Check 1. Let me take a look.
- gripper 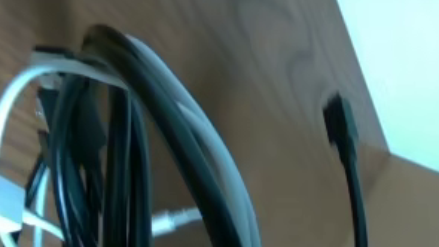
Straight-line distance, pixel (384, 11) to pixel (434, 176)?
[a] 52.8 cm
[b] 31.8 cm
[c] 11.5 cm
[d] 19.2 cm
a
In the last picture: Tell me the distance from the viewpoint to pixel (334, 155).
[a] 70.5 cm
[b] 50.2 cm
a
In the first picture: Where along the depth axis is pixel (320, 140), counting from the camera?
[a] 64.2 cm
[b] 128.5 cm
a
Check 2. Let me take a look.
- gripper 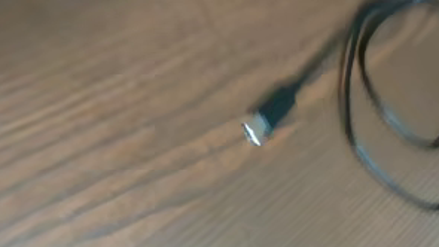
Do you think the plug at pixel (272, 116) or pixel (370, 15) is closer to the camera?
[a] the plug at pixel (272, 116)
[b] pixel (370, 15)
a
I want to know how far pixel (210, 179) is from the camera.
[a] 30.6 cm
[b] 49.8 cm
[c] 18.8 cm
a
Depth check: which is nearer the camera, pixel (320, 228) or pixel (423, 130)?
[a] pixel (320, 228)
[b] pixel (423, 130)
a
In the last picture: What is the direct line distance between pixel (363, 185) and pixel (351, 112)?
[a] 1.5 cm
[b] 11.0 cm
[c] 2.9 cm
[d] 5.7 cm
d
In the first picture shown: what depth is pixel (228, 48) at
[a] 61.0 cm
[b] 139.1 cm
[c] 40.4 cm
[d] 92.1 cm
c
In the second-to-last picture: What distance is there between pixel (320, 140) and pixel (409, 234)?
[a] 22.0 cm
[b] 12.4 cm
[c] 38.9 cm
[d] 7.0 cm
c
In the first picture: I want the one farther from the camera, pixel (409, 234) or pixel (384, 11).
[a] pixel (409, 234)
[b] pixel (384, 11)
a
